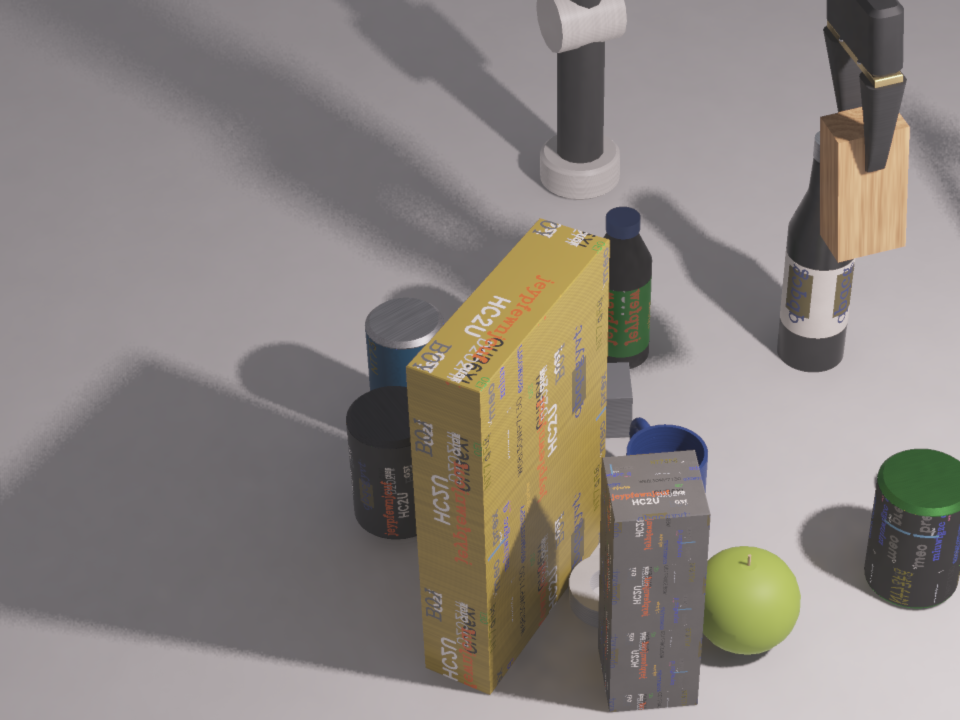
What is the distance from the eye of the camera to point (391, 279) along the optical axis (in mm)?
1909

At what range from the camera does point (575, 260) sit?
56.06 inches

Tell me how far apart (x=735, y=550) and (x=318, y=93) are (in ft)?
2.793

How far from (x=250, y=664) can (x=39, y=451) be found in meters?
0.320

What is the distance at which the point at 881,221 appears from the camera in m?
1.486

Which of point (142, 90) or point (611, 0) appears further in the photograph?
point (142, 90)

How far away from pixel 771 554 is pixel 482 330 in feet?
1.047

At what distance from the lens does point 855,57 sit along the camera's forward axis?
1.403 metres

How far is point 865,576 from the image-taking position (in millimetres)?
1594

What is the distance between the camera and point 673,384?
1784mm

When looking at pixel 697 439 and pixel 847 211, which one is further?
pixel 697 439

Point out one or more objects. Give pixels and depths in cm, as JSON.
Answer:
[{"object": "box", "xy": [652, 579], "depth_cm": 141.1}]

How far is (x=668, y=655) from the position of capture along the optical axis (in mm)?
1465

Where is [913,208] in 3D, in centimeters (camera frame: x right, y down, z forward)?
(42.7, -14.9, 197.4)

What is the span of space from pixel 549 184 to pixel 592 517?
0.502m

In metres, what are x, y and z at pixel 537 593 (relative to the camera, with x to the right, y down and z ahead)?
(0.044, 0.179, 1.540)

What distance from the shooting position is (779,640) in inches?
59.60

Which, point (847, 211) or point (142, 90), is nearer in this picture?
point (847, 211)
